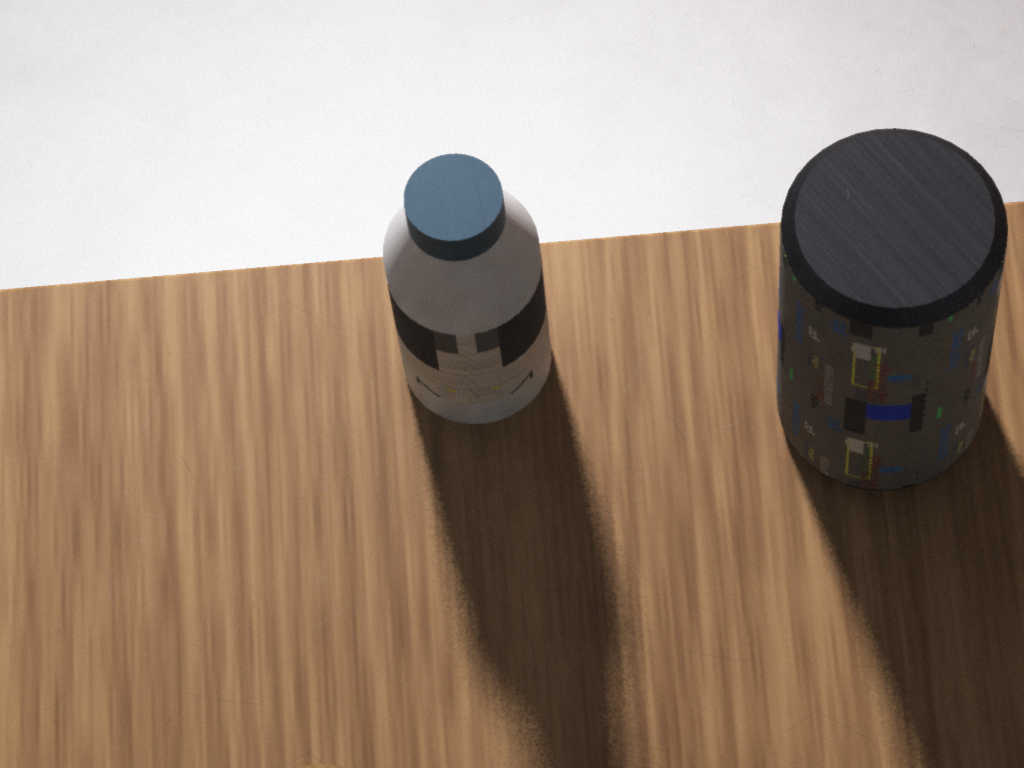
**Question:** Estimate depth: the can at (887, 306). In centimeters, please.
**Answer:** 98.9 centimeters

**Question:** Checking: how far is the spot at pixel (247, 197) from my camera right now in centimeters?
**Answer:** 221.4 centimeters

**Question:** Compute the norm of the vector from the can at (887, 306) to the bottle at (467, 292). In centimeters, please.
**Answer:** 13.3 centimeters

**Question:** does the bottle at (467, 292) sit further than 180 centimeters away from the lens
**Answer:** no

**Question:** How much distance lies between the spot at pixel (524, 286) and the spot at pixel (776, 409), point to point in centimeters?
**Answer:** 10.8 centimeters

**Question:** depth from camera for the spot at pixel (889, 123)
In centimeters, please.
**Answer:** 221.0 centimeters

